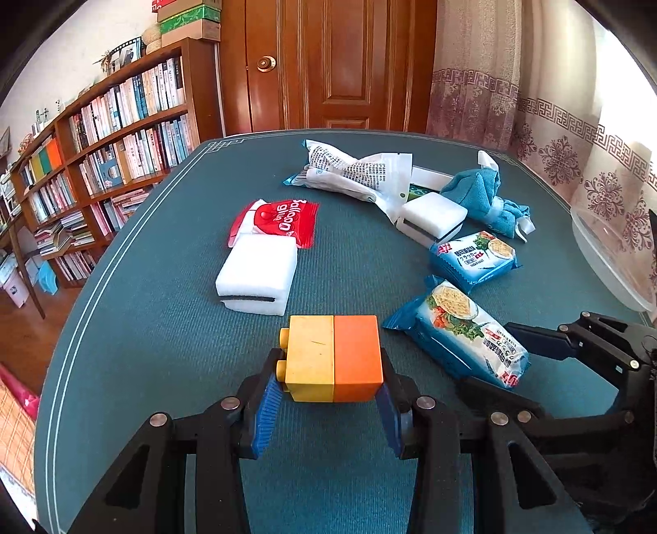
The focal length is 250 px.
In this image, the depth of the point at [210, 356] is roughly 0.146 m.
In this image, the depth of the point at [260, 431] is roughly 0.072 m.
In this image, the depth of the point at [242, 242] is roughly 0.171 m.
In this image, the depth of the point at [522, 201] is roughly 0.301 m.
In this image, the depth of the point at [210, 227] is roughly 0.234 m.
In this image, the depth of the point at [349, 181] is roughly 0.240 m.
